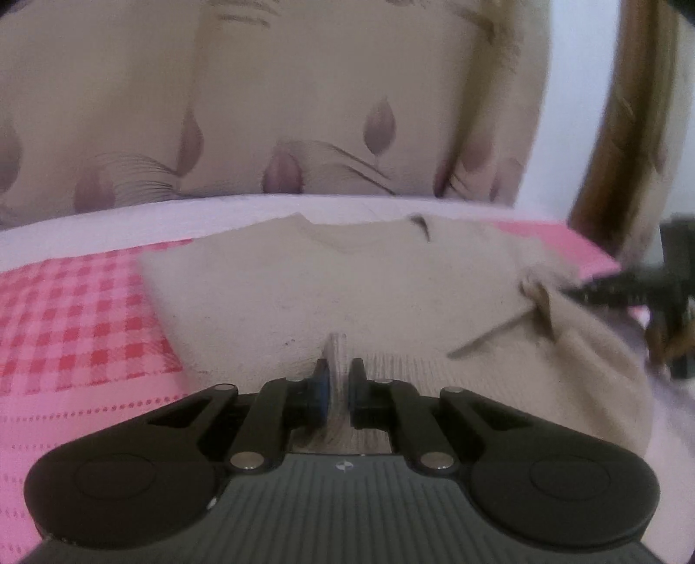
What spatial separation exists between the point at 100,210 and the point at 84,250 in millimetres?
105

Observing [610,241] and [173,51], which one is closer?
[173,51]

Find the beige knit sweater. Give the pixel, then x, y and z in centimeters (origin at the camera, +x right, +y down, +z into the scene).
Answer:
(348,286), at (0.4, 0.1, 23.3)

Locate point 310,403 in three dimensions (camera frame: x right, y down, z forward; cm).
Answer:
(-1.0, 3.5, 9.1)

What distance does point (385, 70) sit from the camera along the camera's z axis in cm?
35.3

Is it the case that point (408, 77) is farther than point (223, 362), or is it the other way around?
point (408, 77)

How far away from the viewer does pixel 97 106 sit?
22.9cm

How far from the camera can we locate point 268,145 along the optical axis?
356 millimetres

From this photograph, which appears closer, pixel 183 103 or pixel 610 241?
pixel 183 103

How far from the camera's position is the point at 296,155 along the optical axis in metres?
0.38

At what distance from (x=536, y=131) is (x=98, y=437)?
748 mm

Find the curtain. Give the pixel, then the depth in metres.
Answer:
[304, 109], 0.348 metres

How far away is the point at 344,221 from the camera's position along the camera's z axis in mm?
364

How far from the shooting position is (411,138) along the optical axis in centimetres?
43.8

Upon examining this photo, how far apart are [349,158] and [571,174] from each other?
702 mm

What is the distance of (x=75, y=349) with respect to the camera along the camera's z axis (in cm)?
14.8

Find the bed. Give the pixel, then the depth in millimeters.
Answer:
(78, 313), 172 millimeters

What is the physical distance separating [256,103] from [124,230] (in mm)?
202

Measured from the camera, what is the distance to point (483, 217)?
480mm

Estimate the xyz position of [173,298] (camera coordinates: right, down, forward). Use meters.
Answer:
(-0.113, 0.008, 0.193)
